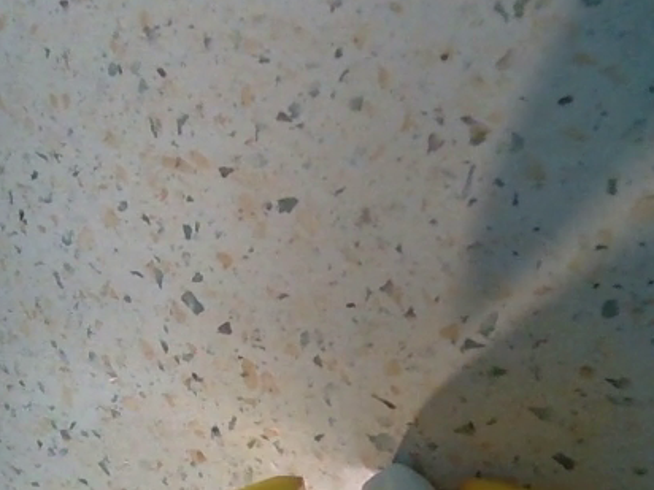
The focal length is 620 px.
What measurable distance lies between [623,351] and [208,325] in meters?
0.067

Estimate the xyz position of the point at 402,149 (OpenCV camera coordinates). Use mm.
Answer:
(10, -12, 81)

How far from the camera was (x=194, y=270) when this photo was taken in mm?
106

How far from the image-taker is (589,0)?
0.065 m

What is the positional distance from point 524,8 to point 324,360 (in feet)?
0.187

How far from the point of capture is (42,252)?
0.128 m

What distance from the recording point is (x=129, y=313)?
0.118 m

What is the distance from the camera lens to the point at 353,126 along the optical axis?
0.274 feet

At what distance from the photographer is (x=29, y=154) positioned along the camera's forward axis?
0.398ft

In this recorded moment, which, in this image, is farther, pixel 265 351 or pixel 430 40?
pixel 265 351

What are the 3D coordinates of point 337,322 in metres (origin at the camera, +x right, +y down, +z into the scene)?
(0.002, 0.012, 0.093)

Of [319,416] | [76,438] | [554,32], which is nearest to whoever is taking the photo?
[554,32]

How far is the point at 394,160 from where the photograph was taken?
0.268ft

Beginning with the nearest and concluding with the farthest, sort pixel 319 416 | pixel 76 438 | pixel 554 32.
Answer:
pixel 554 32
pixel 319 416
pixel 76 438

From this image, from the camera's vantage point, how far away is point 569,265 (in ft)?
0.238

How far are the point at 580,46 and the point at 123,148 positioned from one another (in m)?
0.074

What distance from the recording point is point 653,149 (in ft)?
0.213

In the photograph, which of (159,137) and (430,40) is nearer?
(430,40)

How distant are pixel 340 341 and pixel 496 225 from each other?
0.031 meters

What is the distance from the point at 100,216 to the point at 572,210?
3.23 inches

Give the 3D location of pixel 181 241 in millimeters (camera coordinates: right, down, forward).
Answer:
(-24, 0, 106)

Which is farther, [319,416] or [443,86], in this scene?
[319,416]

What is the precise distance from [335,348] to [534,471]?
3.4 centimetres
